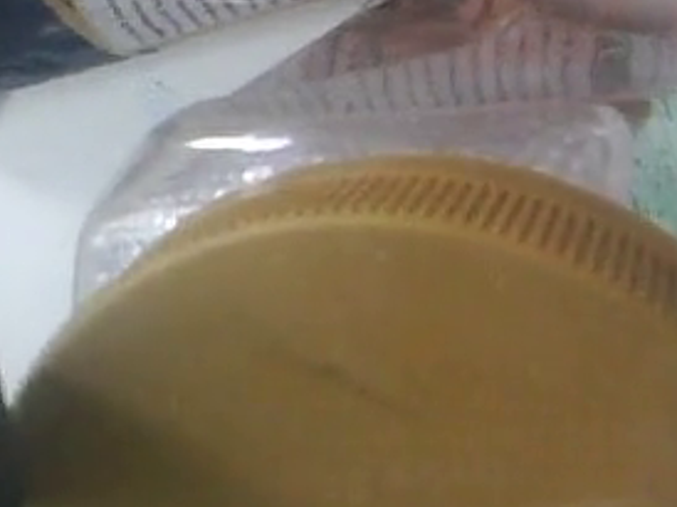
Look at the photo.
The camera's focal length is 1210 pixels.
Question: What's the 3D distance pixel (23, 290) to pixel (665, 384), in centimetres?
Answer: 24.1

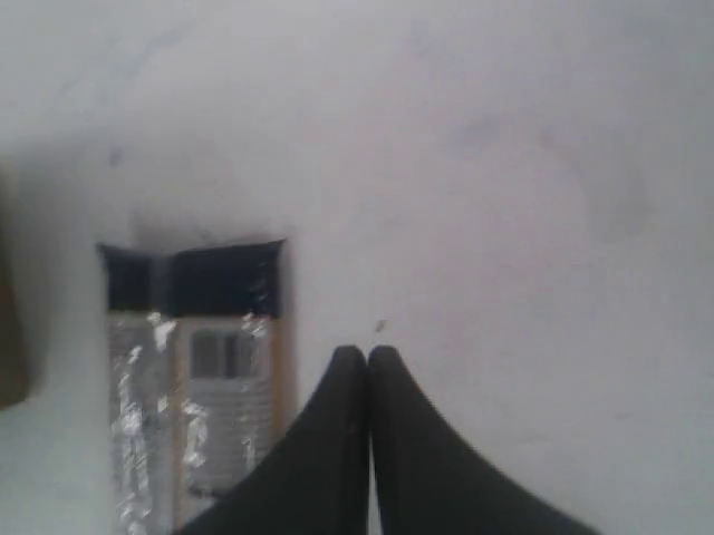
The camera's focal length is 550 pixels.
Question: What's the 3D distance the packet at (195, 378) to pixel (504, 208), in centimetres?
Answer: 17.4

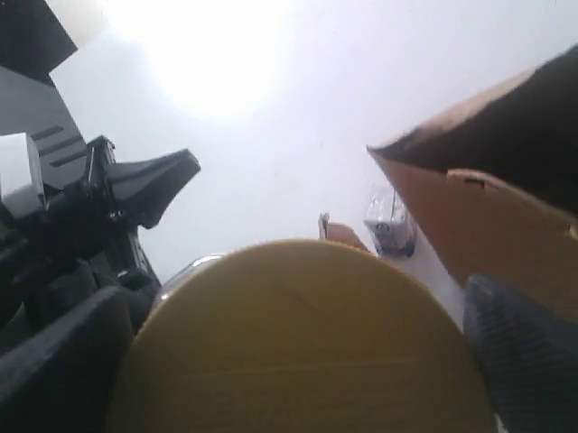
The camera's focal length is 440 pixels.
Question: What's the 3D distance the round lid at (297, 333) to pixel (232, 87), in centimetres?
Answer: 71.9

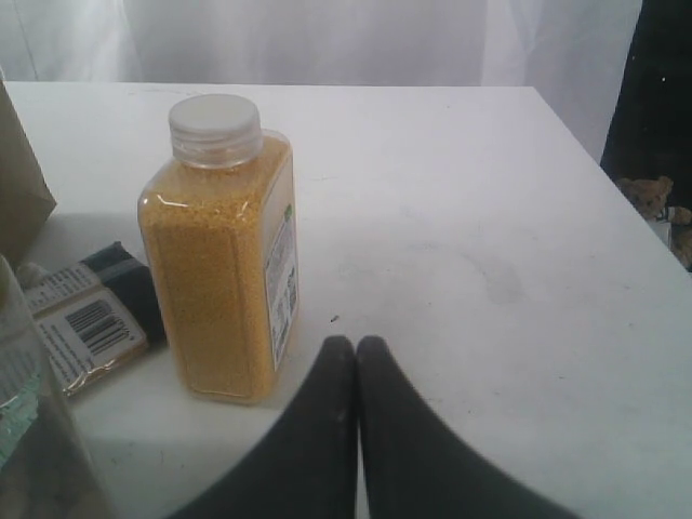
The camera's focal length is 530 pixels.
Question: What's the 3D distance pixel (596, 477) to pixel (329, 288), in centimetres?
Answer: 19.7

